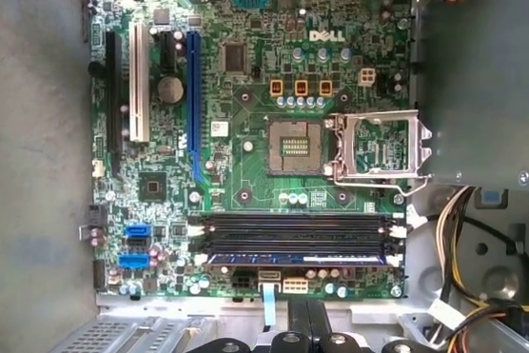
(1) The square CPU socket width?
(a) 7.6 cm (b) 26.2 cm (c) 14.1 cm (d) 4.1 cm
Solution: d
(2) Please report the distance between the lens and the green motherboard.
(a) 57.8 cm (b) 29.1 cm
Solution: b
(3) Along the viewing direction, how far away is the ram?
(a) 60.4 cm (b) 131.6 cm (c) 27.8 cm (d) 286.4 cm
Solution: c
